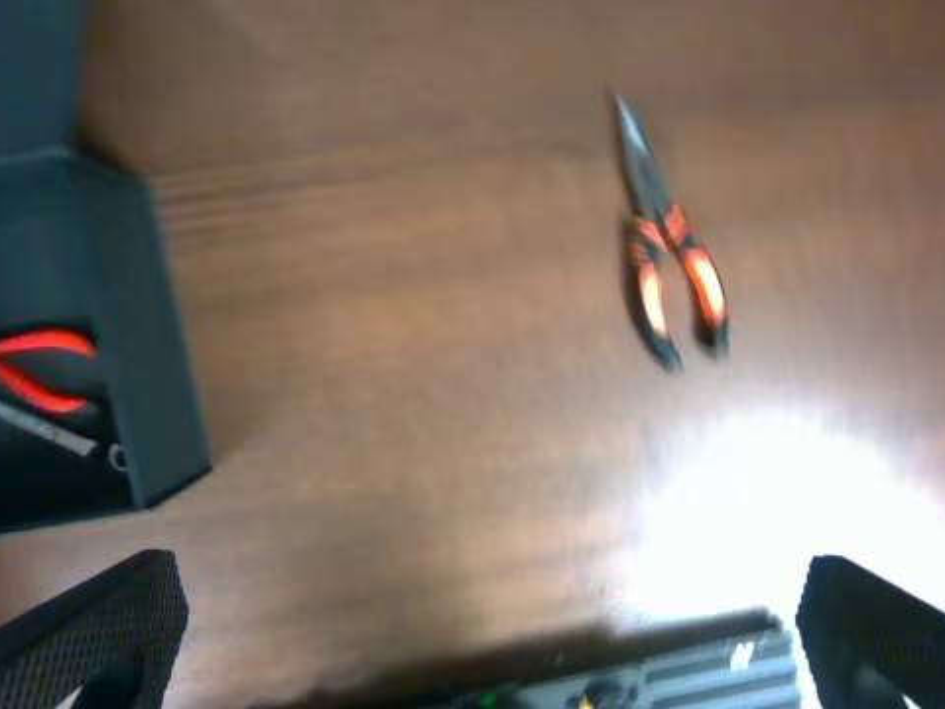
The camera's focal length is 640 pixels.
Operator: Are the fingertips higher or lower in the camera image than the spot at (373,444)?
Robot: lower
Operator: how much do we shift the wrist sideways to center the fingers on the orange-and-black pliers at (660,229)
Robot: 10.7 centimeters right
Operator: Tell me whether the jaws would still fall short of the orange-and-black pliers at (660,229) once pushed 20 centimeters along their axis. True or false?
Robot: true
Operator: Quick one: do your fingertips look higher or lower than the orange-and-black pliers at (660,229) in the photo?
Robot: lower
